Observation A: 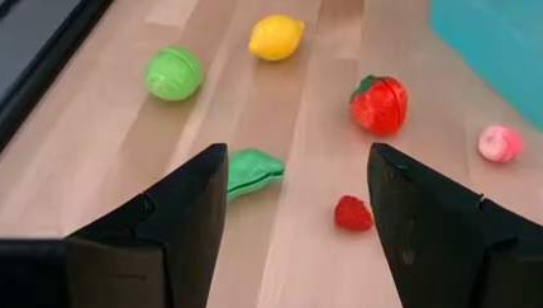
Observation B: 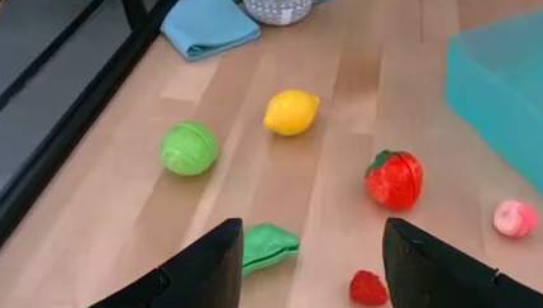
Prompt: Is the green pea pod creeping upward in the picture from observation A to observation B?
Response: No.

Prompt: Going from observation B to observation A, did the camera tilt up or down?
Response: Down.

